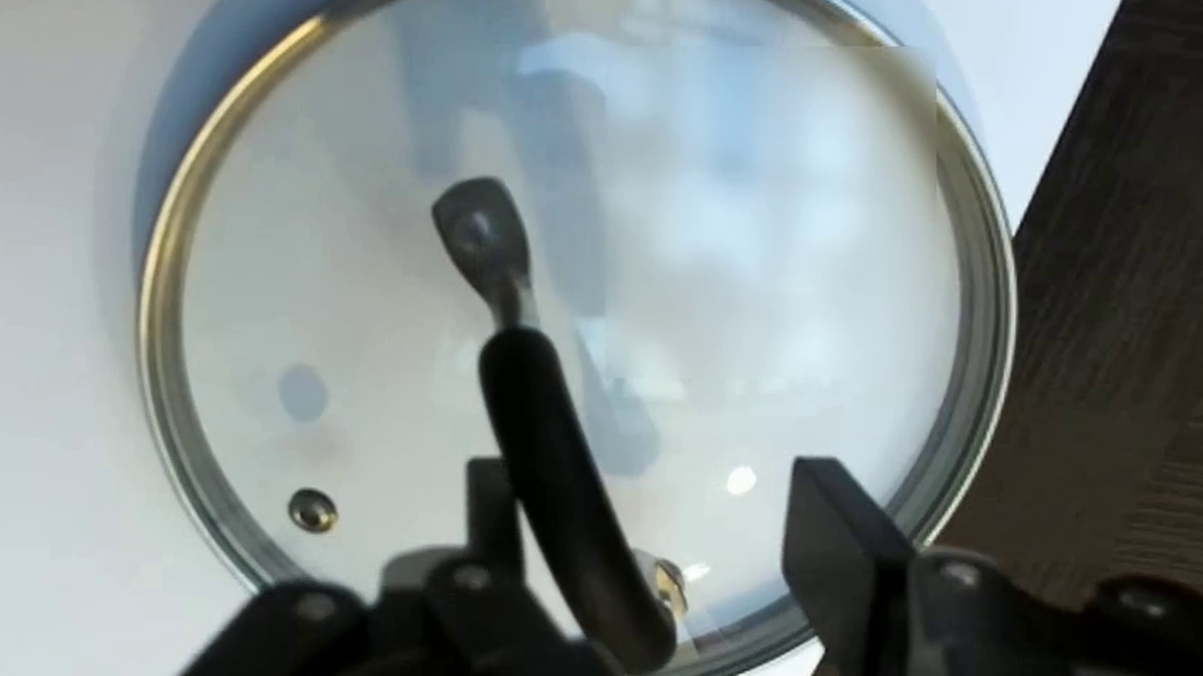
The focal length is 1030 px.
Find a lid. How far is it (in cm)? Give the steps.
Position in the image: (728, 148)
Edge pixels: (174, 181), (997, 407)
Apparent span = √((997 − 174)² + (407 − 181)²) = 853 px
Real span ≈ 16.0 cm
Depth = focal length × real span / apparent span = 1030 × 16.0 / 853 = 19.3 cm
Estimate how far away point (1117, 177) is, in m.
0.83
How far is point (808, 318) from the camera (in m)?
0.19
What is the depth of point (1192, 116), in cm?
80.6
